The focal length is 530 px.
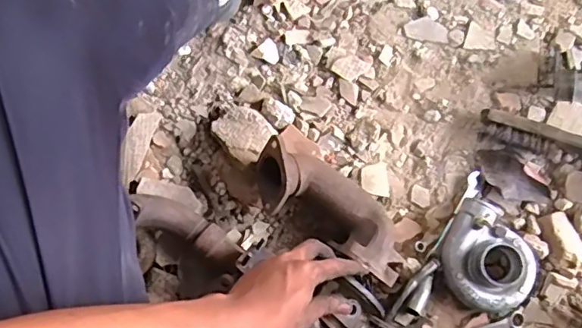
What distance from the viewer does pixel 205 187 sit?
0.78 metres

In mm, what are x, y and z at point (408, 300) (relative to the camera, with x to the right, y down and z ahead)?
(163, 189, 743)

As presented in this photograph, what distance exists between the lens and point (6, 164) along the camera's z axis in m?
0.38

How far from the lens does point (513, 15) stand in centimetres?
86.8

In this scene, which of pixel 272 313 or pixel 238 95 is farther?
pixel 238 95

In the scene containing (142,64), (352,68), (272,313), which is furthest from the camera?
(352,68)

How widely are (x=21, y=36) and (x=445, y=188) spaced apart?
0.62 metres

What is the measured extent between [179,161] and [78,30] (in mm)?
377

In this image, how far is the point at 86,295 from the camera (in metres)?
0.41

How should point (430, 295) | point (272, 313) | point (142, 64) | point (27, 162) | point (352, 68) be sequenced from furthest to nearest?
point (352, 68), point (430, 295), point (142, 64), point (272, 313), point (27, 162)

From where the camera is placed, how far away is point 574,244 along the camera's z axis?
779 millimetres

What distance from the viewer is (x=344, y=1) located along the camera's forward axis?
86.9cm

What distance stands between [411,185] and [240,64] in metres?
0.33

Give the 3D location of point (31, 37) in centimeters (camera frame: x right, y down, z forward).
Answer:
(-19.4, -9.4, 39.8)

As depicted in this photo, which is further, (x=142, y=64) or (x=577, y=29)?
(x=577, y=29)

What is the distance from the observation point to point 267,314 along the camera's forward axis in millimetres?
495

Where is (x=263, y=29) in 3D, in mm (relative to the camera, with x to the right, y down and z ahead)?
(-44, -215, 852)

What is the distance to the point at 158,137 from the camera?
31.68 inches

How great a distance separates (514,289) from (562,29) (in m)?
0.43

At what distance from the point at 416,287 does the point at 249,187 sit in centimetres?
27.3

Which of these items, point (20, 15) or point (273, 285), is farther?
point (273, 285)

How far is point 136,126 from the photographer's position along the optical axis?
2.619 ft

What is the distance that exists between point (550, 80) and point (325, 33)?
1.186 feet
